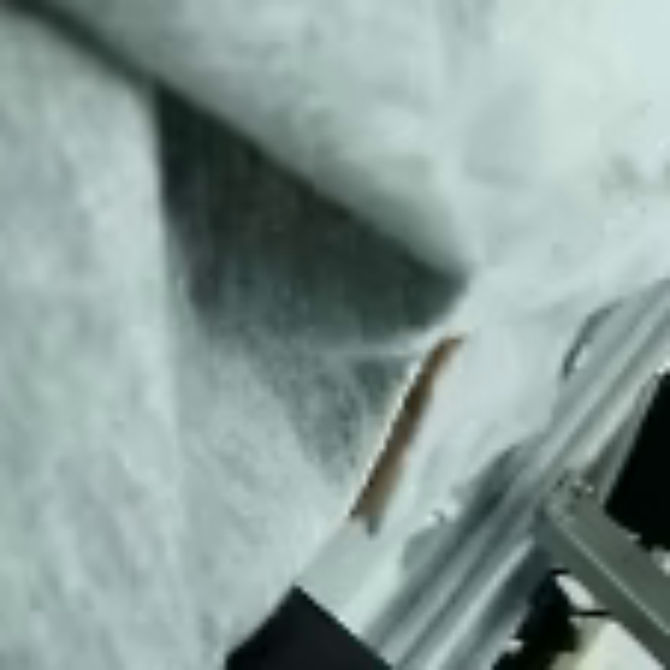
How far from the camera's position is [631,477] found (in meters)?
0.77

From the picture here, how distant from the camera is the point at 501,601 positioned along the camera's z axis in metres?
0.73

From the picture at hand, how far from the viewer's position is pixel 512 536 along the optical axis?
60.3 cm

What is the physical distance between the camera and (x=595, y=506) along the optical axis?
2.055 feet

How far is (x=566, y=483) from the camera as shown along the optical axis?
623 millimetres

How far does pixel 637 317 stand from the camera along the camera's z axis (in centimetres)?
71.1
